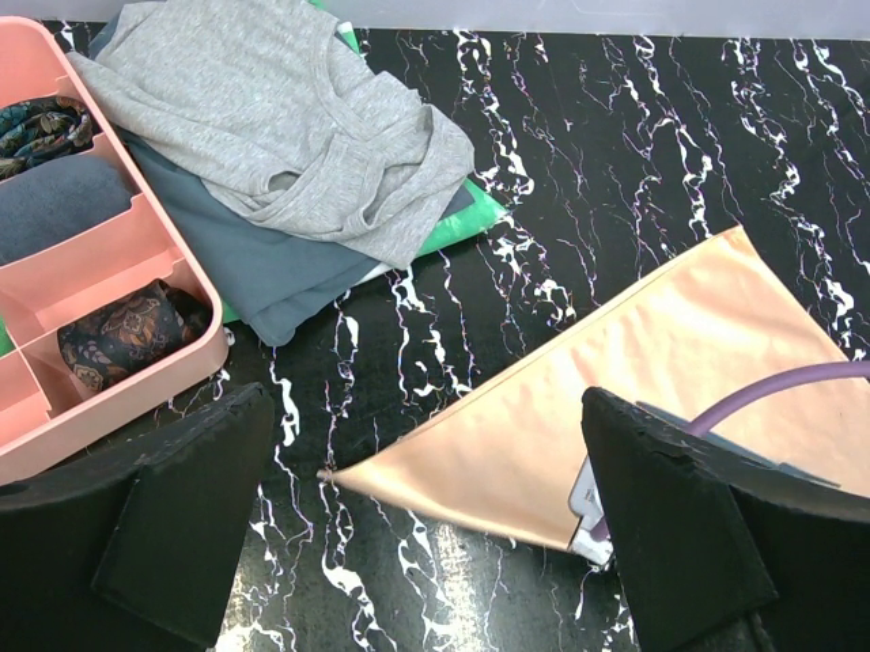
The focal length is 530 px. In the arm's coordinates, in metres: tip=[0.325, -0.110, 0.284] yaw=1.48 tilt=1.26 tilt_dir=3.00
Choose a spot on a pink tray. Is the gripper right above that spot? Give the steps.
Pink tray: pixel (52, 417)
Going straight down, the gripper lands at: (372, 490)
Error right in the image ~ -0.195 m
Error up in the image ~ 0.029 m
Image right, in the arm's axes = (cos(yaw), sin(yaw)) = (cos(1.48), sin(1.48)) = (0.091, 0.996)
Image up, in the arm's axes = (-sin(yaw), cos(yaw)) = (-0.996, 0.091)
Move = error right * image right + error up * image up = -0.195 * (0.091, 0.996) + 0.029 * (-0.996, 0.091) = (-0.047, -0.192) m
New position = tip + move = (0.325, -0.110) + (-0.047, -0.192) = (0.278, -0.302) m
Distance to move = sqrt((-0.047)**2 + (-0.192)**2) = 0.198 m
Lined up (within 0.02 m)? 0.198 >= 0.02, so no
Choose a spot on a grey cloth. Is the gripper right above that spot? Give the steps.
Grey cloth: pixel (316, 146)
Going straight down, the gripper lands at: (372, 490)
Error right in the image ~ -0.064 m
Error up in the image ~ 0.263 m
Image right, in the arm's axes = (cos(yaw), sin(yaw)) = (cos(1.48), sin(1.48)) = (0.091, 0.996)
Image up, in the arm's axes = (-sin(yaw), cos(yaw)) = (-0.996, 0.091)
Move = error right * image right + error up * image up = -0.064 * (0.091, 0.996) + 0.263 * (-0.996, 0.091) = (-0.268, -0.040) m
New position = tip + move = (0.325, -0.110) + (-0.268, -0.040) = (0.057, -0.150) m
Distance to move = sqrt((-0.268)**2 + (-0.040)**2) = 0.271 m
Lined up (within 0.02 m)? 0.271 >= 0.02, so no
